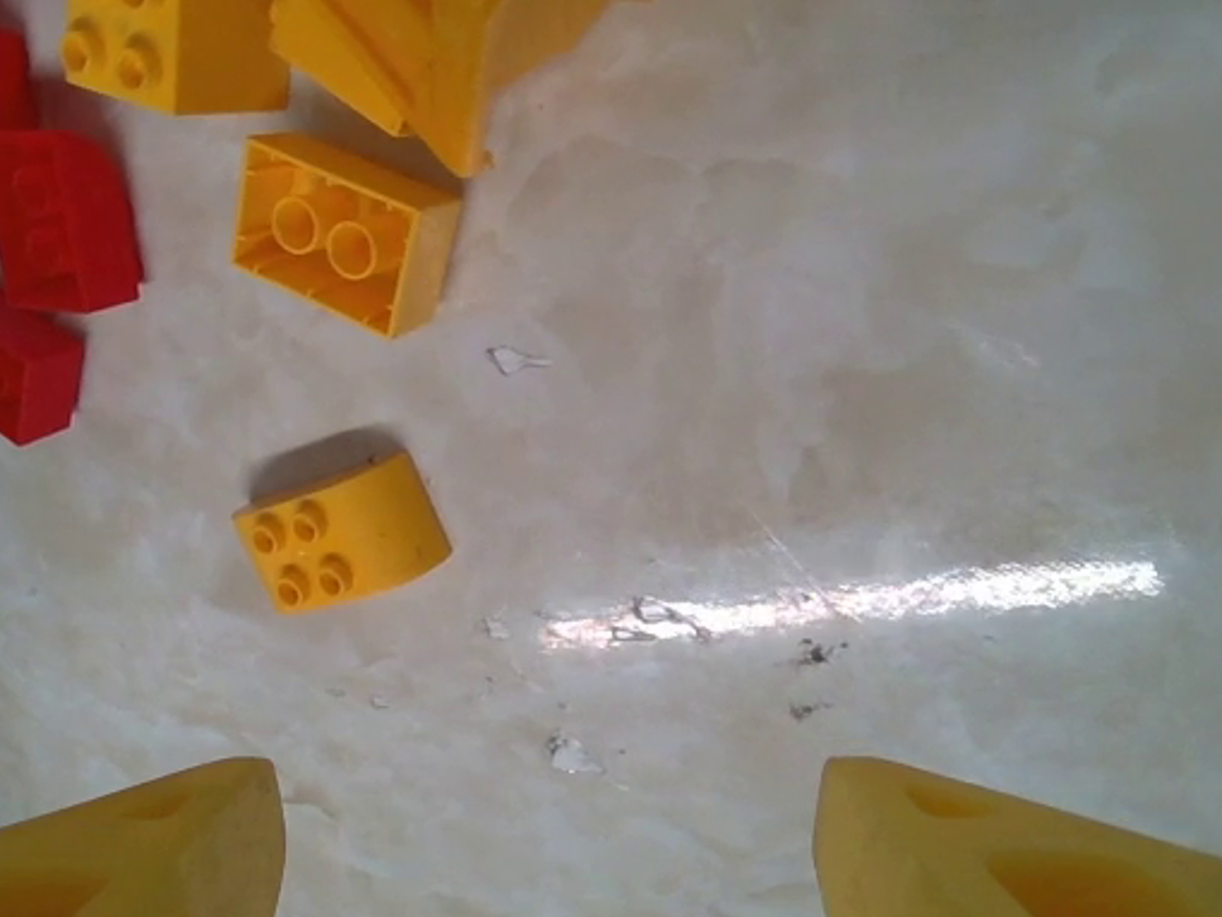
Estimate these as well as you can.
If a printer prints this photo starting from its top edge, which of the yellow brick @ [166, 34] or the orange lego @ [346, 538] gets printed first?
A) the orange lego
B) the yellow brick
B)
If an object sitting exactly at the photo's centre swapped places with the yellow brick @ [166, 34], which way would the yellow brick @ [166, 34] move, left or right?
A) left
B) right
B)
Turn the image a quarter turn anticlockwise: which of the orange lego @ [346, 538] or the yellow brick @ [166, 34] is then nearer the left-hand edge?
A) the orange lego
B) the yellow brick
B)
